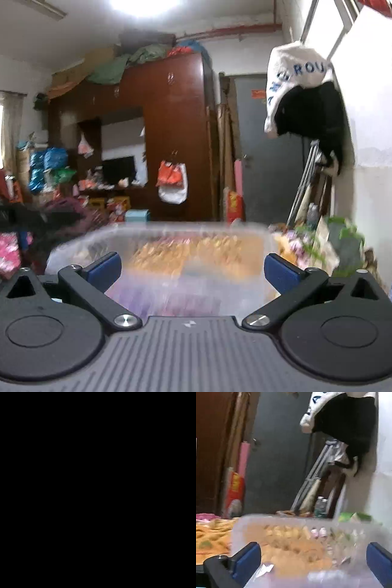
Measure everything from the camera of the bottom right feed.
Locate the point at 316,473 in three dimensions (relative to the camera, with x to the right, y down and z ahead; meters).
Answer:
(0.213, -0.151, 2.038)

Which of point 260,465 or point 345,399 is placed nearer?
point 345,399

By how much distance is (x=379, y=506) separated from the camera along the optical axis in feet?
4.140

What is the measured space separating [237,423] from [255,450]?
409 mm

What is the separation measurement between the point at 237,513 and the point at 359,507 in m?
1.646

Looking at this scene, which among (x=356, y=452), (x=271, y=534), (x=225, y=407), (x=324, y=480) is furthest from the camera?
(x=225, y=407)

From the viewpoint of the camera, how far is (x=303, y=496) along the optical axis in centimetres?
204.4

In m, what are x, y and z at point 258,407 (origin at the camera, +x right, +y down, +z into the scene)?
(-0.449, -1.017, 2.585)

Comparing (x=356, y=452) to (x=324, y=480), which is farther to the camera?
(x=324, y=480)

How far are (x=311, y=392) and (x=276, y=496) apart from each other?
144.4 cm

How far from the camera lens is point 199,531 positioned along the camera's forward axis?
3.627ft

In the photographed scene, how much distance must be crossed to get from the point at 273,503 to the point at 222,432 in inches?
44.03

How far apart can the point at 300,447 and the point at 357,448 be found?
59.88 inches

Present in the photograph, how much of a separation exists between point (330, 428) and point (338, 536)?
1086 millimetres

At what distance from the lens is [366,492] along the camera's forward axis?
143.2 cm

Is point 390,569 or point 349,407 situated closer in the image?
point 390,569

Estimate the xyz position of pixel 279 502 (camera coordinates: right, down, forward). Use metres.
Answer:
(-0.185, 0.157, 2.866)

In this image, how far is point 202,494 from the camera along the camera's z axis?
2317 millimetres

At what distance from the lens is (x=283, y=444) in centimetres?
276.4

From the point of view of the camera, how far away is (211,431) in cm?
221.9

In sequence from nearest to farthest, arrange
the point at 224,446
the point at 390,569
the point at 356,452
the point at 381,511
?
the point at 390,569 < the point at 381,511 < the point at 356,452 < the point at 224,446

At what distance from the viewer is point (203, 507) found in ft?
7.680

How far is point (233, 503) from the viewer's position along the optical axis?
2.583 metres
